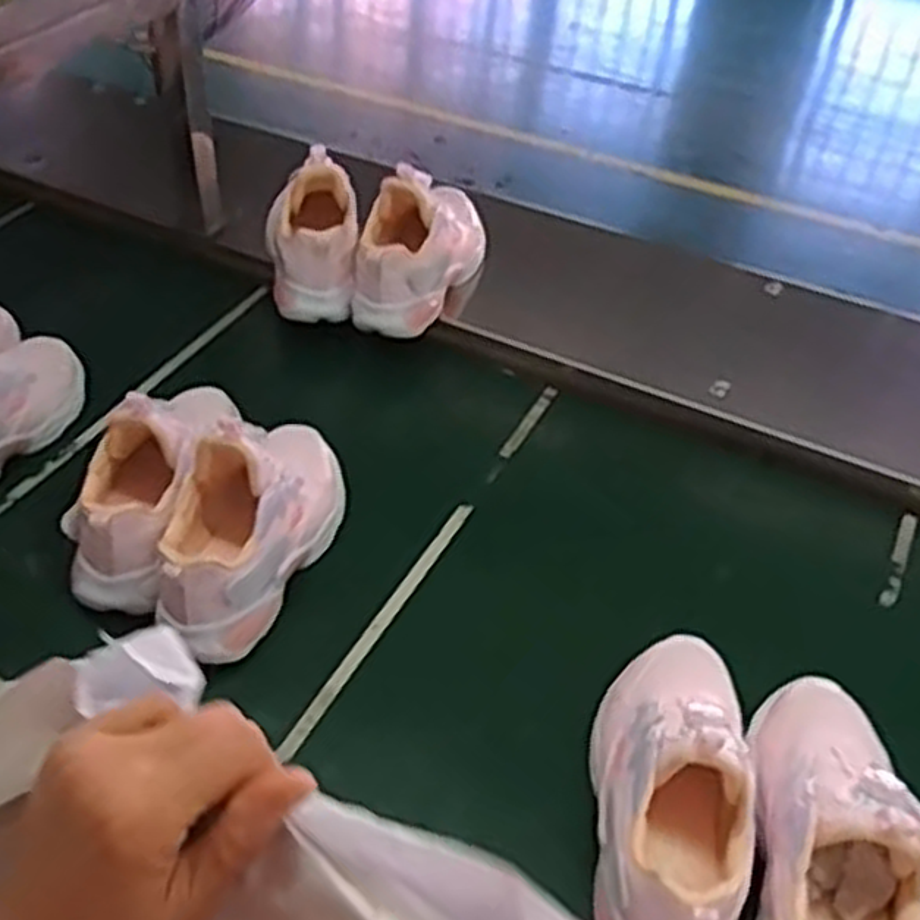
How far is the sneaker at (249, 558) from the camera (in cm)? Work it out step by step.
Opposite edges: (294, 423), (202, 663)
Actual span parallel to the image plane ≈ 18.7 cm
Span in the image = √((294 - 202)² + (663 - 423)²) = 257 px
Focal length ≈ 1010 px
Distance from the camera = focal length · actual span / span in the image = 1010 · 18.7 / 257 = 73.5 cm
